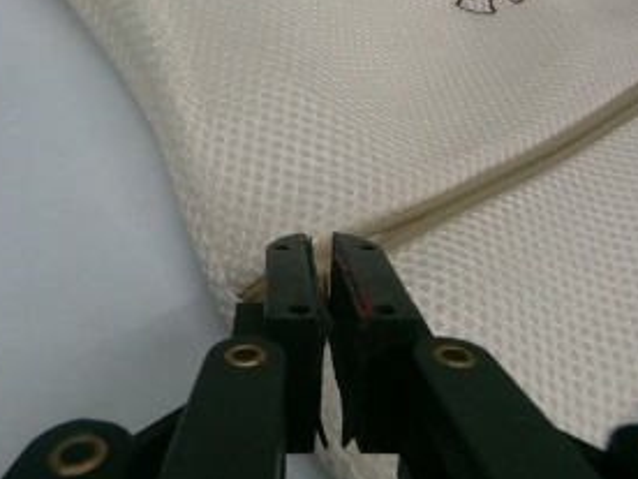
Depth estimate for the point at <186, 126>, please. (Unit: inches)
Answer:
6.0 in
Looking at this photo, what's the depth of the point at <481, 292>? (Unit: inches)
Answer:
6.0 in
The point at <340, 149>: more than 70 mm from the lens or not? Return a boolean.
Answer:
true
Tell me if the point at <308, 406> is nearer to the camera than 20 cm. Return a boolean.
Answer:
true
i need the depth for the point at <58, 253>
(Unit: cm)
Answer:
14.0 cm
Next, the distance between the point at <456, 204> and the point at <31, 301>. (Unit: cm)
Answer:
13.3 cm
